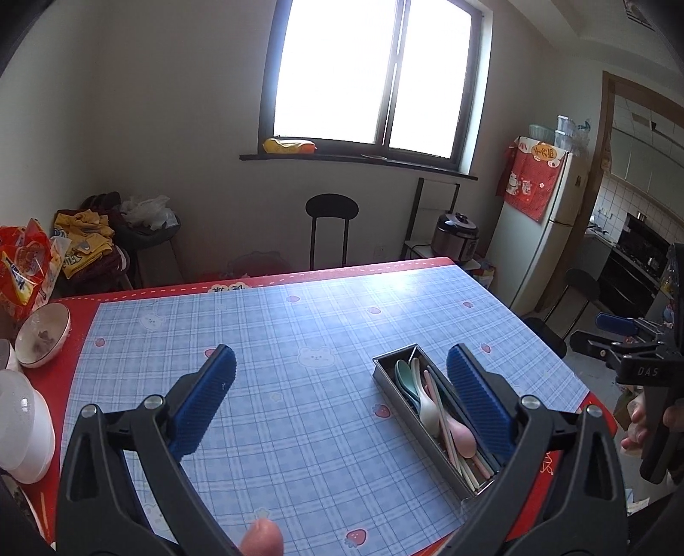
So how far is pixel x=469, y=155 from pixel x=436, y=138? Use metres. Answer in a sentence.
The real-world distance between pixel x=469, y=155 and pixel x=436, y=138 is approximately 0.282 metres.
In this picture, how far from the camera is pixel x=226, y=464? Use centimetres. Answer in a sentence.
From the viewpoint of this photo, pixel x=226, y=464 is 26.4 centimetres away.
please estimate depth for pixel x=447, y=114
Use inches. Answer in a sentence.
In camera coordinates, pixel x=447, y=114 has a depth of 57.9 inches.
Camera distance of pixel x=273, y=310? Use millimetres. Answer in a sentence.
Pixel x=273, y=310 sits 545 millimetres from the camera.
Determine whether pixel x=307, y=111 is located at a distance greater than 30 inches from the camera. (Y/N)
Y
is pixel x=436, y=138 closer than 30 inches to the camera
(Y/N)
N
